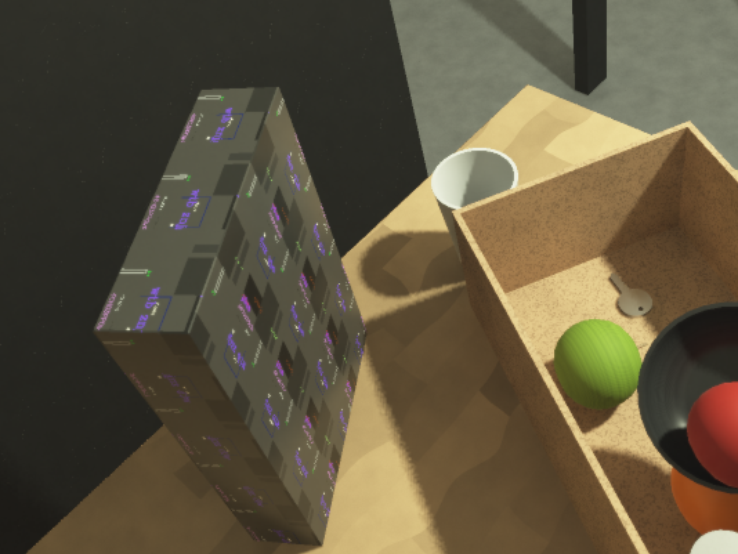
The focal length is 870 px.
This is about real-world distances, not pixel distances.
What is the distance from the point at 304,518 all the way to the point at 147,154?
415mm

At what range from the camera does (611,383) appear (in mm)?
615

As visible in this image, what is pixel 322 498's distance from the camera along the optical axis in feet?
2.10

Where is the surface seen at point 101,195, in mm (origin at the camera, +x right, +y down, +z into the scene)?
(-254, -78, 840)

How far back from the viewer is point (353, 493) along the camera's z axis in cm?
66.4

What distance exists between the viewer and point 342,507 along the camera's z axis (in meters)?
0.66

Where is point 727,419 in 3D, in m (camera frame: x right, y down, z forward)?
(0.204, 0.081, 0.495)

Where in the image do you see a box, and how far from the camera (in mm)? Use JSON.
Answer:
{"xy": [242, 317], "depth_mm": 497}

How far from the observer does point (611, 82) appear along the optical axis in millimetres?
2106

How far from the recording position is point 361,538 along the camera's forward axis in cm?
64.2

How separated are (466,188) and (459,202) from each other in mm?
14

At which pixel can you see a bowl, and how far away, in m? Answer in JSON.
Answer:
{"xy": [733, 357], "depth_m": 0.556}

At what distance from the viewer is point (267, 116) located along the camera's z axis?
1.729ft

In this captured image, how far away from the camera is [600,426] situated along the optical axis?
2.138 feet

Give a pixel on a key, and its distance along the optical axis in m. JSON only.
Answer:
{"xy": [632, 300], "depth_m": 0.709}

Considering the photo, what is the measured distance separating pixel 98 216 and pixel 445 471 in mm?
422
